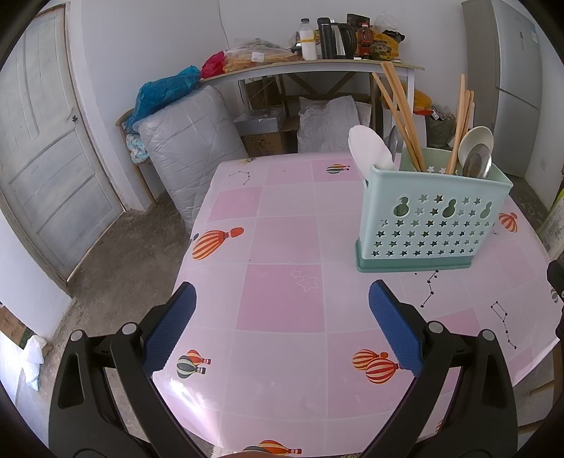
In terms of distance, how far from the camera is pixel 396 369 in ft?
0.53

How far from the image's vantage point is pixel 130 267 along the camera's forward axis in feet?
3.16

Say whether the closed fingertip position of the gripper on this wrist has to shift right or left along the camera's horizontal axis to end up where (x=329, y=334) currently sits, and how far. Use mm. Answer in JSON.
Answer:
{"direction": "right", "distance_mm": 50}

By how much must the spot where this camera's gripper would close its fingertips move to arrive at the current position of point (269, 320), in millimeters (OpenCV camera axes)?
(-16, 75, 97)

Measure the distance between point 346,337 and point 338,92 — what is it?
1899 mm

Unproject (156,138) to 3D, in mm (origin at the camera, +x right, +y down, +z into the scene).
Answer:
(-553, -370, 772)

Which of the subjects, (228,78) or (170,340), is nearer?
(170,340)

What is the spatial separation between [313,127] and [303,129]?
77mm

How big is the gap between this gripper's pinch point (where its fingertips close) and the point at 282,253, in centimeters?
17.2

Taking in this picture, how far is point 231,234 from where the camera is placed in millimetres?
342

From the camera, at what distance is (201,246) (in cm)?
33.7

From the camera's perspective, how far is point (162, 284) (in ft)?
2.86

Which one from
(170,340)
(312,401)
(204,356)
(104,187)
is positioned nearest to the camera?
(170,340)

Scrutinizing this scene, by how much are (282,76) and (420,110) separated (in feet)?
4.24

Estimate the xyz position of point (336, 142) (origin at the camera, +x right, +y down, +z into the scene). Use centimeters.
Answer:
(36.6, -56.9, 140.0)

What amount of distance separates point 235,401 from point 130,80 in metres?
1.73

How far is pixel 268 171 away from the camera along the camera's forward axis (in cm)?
48.5

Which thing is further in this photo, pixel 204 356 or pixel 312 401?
pixel 204 356

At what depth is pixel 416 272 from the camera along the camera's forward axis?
0.803ft

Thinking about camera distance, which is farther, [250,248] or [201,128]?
[201,128]

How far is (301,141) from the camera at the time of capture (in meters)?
1.34

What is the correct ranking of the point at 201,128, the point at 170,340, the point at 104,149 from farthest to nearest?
1. the point at 104,149
2. the point at 201,128
3. the point at 170,340

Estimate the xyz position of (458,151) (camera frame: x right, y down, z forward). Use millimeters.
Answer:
(200, -83, 176)

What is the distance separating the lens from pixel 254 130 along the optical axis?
1225mm

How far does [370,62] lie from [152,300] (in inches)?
54.66

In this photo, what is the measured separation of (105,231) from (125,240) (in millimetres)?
368

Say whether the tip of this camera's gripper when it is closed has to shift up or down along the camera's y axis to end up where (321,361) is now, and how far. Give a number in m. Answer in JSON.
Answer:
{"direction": "down", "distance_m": 0.105}
